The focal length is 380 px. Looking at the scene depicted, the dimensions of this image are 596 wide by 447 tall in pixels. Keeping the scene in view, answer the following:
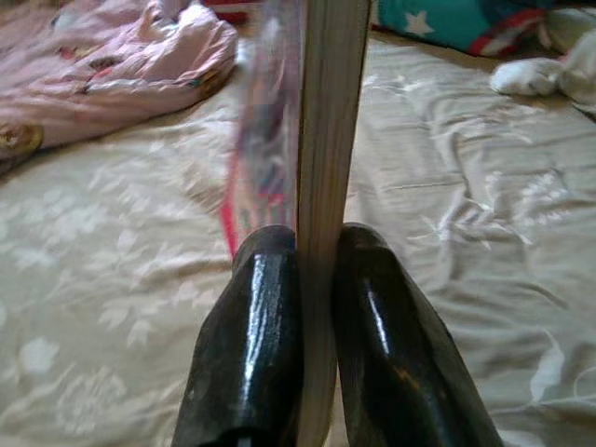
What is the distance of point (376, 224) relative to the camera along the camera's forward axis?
0.471 meters

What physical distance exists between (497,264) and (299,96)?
424 millimetres

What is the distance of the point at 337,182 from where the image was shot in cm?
7.3

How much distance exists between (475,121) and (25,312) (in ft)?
2.306

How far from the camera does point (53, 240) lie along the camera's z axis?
1.593 ft

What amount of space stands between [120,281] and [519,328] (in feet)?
1.427

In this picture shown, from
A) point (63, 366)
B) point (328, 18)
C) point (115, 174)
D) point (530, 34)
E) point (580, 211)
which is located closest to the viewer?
point (328, 18)

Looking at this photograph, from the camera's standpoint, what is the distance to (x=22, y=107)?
1.982ft

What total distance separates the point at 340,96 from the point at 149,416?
35.1 cm

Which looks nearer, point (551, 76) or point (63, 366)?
point (63, 366)

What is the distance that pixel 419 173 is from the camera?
21.18 inches

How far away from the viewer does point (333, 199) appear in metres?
0.074

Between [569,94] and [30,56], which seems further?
[30,56]

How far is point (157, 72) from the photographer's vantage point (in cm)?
69.3

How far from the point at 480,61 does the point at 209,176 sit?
61.1 centimetres

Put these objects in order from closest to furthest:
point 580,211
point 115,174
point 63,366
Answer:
1. point 63,366
2. point 580,211
3. point 115,174

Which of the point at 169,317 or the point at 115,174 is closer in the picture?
the point at 169,317

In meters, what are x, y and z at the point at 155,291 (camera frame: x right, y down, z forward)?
(-0.159, 0.077, 0.418)

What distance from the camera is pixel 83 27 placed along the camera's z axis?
927 millimetres

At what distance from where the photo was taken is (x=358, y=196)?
0.510m

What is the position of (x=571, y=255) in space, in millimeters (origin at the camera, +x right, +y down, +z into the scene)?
(320, 37, 420)

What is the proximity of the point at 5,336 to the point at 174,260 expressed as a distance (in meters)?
0.187

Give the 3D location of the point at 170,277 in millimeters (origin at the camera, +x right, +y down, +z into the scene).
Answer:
(-146, 63, 431)
